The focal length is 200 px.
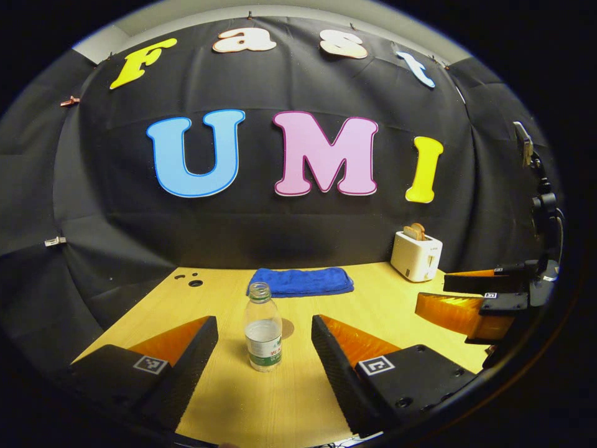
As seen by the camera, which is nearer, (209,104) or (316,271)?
(209,104)

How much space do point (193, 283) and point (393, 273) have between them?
2.502 feet

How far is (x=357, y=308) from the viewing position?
1.685ft

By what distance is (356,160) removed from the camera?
618mm

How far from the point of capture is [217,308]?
1.606 ft

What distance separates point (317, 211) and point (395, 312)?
0.440 m

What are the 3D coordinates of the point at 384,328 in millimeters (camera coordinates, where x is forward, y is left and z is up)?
(417, -239, -297)

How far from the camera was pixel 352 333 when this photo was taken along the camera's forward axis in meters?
0.116

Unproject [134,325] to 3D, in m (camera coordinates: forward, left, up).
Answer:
(0.332, 0.425, -0.322)

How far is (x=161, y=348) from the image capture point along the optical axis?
7.5cm

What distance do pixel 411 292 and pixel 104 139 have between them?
4.315 ft

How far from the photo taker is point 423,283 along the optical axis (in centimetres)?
61.4

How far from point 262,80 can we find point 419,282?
3.189 feet

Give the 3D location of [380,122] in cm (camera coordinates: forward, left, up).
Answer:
(59.7, -32.2, 41.3)

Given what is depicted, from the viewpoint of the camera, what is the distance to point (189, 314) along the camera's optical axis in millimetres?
442

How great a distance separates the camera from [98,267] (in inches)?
18.50

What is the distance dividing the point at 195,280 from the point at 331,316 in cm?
49.2

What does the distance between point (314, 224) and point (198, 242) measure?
417mm

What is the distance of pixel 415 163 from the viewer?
653 millimetres

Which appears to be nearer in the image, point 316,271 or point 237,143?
point 237,143
